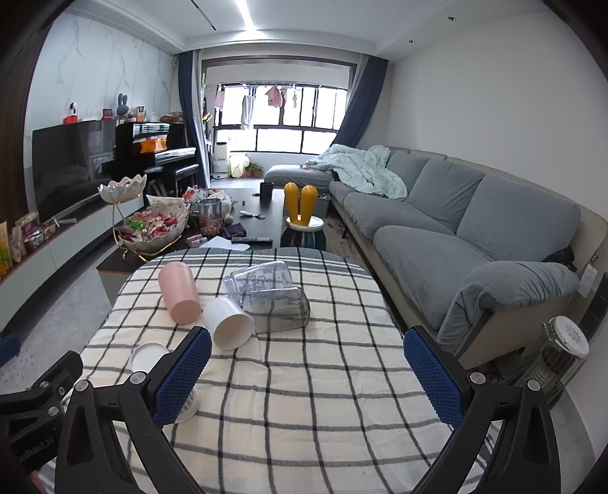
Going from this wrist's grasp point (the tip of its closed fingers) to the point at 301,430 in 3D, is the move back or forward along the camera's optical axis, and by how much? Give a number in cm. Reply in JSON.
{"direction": "forward", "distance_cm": 10.4}

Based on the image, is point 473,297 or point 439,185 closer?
point 473,297

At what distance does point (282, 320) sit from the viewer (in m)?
0.383

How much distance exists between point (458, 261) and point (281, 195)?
3.930 ft

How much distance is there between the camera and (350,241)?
1.982m

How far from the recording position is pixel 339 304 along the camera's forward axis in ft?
1.524

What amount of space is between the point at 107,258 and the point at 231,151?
174.48 inches

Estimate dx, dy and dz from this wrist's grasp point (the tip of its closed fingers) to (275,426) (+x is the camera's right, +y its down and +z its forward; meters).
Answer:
(-0.041, 0.167, 0.107)

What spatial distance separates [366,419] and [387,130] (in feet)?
12.062

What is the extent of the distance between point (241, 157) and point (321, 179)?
2751 mm

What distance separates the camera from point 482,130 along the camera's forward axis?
1.221 m

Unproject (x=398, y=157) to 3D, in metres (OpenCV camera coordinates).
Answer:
(1.017, -1.157, 2.288)

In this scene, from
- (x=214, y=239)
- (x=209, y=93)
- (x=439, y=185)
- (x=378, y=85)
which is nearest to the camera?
(x=214, y=239)

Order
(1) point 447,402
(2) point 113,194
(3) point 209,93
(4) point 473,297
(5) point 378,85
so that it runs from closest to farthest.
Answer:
(1) point 447,402 → (4) point 473,297 → (2) point 113,194 → (5) point 378,85 → (3) point 209,93

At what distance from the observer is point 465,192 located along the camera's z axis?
129.1cm

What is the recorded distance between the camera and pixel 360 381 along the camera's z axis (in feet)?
1.004

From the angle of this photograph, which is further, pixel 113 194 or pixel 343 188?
pixel 343 188

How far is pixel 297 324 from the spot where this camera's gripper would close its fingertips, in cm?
27.2

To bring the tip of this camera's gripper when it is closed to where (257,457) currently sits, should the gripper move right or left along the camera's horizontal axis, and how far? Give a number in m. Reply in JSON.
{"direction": "left", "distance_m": 0.059}

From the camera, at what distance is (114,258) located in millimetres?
670

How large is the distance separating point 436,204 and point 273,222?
1.233 meters

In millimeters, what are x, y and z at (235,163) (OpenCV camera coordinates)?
(-1481, -2018, 4381)

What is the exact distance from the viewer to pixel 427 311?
711 mm

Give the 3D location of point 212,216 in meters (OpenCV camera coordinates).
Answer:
(-0.377, -0.178, 0.866)

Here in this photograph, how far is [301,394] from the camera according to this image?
0.932 feet

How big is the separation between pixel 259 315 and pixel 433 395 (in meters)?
0.340
